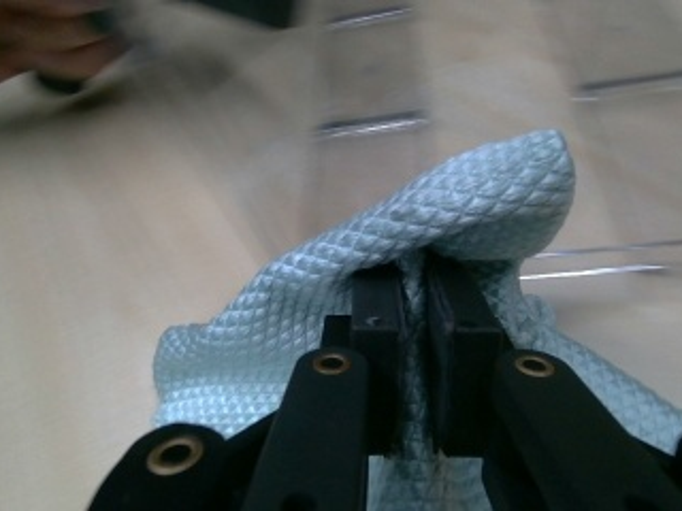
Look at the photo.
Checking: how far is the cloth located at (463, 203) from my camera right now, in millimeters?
84 millimeters

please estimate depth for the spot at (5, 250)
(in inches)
7.3 inches

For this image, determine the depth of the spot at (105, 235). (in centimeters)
17.9 centimeters

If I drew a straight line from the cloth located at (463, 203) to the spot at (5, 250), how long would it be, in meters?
0.185 meters

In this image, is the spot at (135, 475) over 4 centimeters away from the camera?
Yes

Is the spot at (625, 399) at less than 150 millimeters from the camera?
Yes

